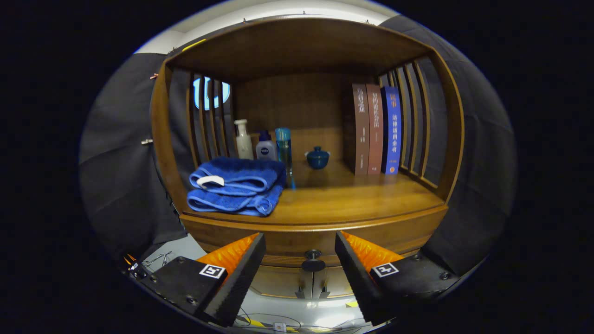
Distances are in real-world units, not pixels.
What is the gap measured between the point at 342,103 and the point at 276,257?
524 mm

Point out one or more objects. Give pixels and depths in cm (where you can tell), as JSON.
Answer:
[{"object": "countertop", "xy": [352, 197], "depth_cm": 27.7}, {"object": "white pump bottle", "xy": [243, 139], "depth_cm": 39.8}, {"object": "tall blue bottle", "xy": [284, 155], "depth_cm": 40.5}, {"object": "drawer knob", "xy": [313, 264]}, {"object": "small dark-capped bottle", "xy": [266, 146], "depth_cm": 42.4}, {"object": "small lidded blue cup", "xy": [318, 157], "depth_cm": 41.5}]

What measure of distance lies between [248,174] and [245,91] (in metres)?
0.402

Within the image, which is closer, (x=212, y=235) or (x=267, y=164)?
(x=212, y=235)

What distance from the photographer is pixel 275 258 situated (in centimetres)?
23.6

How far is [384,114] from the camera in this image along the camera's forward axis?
1.040ft

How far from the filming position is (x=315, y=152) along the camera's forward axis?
43.7 centimetres

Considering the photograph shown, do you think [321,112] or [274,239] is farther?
[321,112]

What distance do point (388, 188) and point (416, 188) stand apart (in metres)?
0.073

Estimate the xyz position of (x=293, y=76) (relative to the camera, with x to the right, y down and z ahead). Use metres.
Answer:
(-0.023, -0.387, 0.426)

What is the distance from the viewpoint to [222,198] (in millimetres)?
237

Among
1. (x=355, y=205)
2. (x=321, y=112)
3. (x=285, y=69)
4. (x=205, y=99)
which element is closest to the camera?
(x=355, y=205)

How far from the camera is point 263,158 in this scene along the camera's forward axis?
44.1cm

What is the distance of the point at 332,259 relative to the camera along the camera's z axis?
0.738 feet

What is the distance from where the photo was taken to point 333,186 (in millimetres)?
329

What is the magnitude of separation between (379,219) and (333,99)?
448 millimetres

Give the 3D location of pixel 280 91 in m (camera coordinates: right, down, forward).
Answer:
(-0.071, -0.326, 0.451)

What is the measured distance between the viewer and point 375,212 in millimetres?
222
